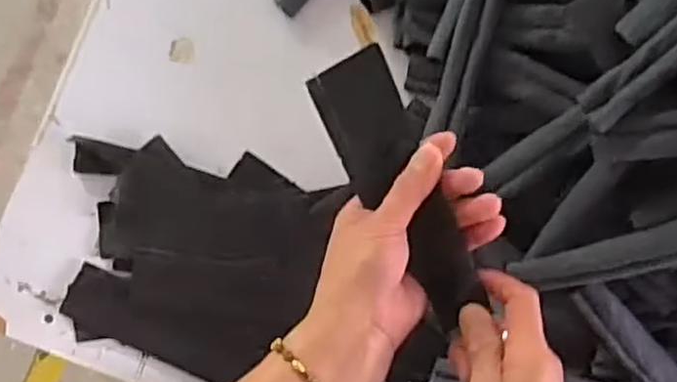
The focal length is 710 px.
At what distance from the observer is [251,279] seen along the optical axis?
0.662 metres

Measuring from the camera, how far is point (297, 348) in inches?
16.17

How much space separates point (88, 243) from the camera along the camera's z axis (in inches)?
25.52

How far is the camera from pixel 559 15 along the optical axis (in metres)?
0.611

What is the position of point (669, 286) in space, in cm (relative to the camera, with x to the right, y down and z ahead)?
(28.9, 8.4, 61.0)

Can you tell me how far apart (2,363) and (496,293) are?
4.180ft

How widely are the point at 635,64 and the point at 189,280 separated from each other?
415mm

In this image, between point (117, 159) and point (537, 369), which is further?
point (117, 159)

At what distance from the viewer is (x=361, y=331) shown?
41.5 cm

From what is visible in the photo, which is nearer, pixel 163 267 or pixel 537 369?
pixel 537 369

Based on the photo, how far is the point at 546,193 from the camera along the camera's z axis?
2.009 ft

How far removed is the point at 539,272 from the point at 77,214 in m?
0.419

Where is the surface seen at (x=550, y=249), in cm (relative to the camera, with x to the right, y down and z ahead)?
(18.3, 5.2, 60.8)

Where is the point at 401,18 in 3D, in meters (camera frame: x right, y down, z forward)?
(0.059, -0.159, 0.678)

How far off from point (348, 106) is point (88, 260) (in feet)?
1.057

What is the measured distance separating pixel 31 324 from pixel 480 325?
16.64 inches

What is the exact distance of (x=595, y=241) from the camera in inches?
22.94

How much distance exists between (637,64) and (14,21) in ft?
4.414

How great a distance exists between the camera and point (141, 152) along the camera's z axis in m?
0.649

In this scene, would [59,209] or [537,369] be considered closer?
[537,369]

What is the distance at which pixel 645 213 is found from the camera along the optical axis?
0.558m
